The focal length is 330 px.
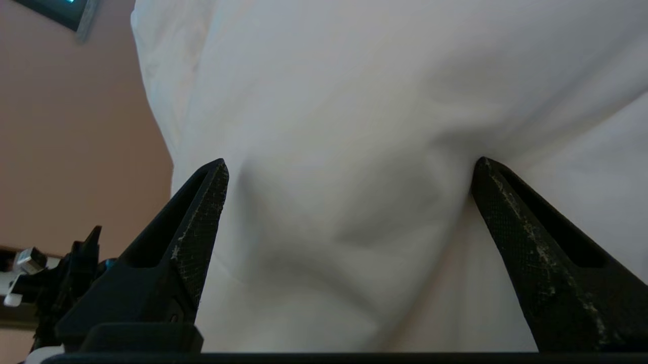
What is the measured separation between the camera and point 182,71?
60.2cm

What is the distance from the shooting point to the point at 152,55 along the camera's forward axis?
0.682 m

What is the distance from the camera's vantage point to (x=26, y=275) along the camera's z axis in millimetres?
641

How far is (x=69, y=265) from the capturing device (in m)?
0.674

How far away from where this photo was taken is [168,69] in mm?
628

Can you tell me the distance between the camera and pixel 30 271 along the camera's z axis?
63.1cm

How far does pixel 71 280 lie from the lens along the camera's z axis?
65.5 cm
